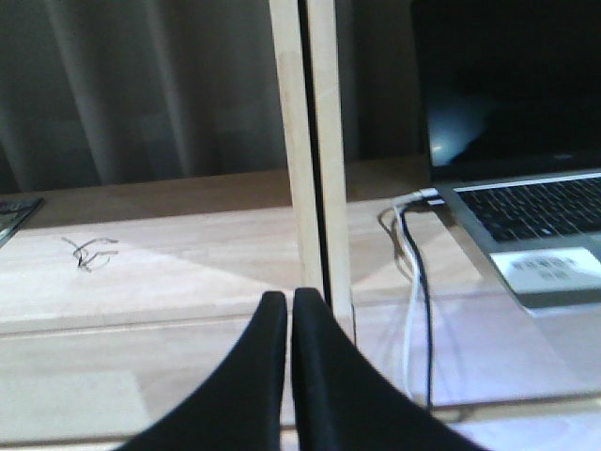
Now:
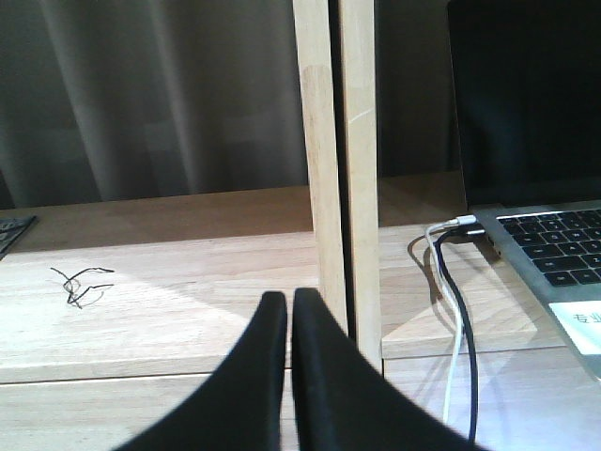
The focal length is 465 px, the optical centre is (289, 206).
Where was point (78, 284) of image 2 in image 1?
[86, 252]
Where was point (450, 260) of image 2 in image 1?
[412, 226]
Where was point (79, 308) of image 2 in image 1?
[88, 271]
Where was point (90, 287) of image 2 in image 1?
[97, 254]
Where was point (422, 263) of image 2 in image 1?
[389, 229]
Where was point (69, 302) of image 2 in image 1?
[80, 266]
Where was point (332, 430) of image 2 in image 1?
on the gripper
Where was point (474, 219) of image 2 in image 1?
[435, 191]
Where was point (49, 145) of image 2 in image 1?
[52, 135]
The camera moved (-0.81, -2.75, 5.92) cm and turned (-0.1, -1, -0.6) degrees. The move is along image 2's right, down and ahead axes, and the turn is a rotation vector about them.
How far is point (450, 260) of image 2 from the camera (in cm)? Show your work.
In image 1: (412, 226)
Lens distortion: small
Corrected for the turn = (412, 226) rotated by (0.1, 1, 0.6) degrees = (421, 227)
Shift in y = 227 - 260 = -33 px
Pixels from centre = 227 - 206 = 21 px
Depth = (focal length * move down - pixels from centre * move ahead) / shift = (465 * (-2.75) - 21 * 5.92) / (-33) = (-1278.75 - 124.32) / (-33) = -1403.07 / (-33) = 42.5 cm
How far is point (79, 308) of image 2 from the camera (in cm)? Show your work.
In image 1: (88, 271)
Lens distortion: small
Corrected for the turn = (88, 271) rotated by (0.1, 1, 0.6) degrees = (97, 268)
Shift in y = 268 - 308 = -40 px
Pixels from centre = 268 - 206 = 62 px
Depth = (focal length * move down - pixels from centre * move ahead) / shift = (465 * (-2.75) - 62 * 5.92) / (-40) = (-1278.75 - 367.04) / (-40) = -1645.79 / (-40) = 41.1 cm
